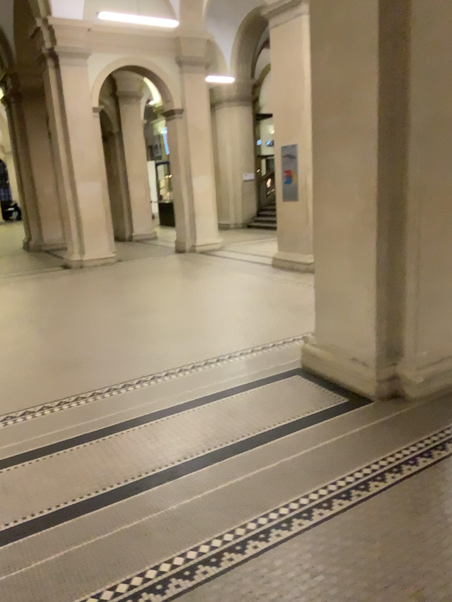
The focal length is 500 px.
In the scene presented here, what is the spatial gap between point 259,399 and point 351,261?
120cm

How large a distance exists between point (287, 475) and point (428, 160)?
6.96 ft

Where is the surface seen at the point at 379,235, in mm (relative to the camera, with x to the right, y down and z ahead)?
(1028, -395, 3303)

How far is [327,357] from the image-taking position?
12.6 feet

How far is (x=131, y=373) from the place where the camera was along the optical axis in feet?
13.7

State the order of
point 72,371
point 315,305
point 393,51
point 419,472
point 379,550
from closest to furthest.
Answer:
point 379,550, point 419,472, point 393,51, point 315,305, point 72,371

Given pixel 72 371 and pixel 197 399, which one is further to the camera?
pixel 72 371

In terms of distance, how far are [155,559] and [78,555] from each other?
1.14 ft

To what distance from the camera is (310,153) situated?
3.71 meters

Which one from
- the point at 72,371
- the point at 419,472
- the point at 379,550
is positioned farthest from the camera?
the point at 72,371

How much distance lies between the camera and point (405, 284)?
3.39m

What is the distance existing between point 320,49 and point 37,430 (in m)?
3.25

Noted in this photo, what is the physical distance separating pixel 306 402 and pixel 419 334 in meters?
0.91

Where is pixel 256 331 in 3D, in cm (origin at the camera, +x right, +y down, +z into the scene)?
(32, 38, 500)

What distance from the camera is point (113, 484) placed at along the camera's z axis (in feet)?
8.63

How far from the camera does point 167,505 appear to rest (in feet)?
8.00

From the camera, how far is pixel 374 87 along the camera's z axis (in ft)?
10.4

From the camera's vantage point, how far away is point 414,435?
2.94m

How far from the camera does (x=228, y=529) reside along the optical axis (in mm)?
2236

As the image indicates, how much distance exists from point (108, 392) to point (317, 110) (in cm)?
263

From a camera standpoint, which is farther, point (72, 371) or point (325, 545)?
point (72, 371)

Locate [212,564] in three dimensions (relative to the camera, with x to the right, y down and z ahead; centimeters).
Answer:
(-5, 111, 203)
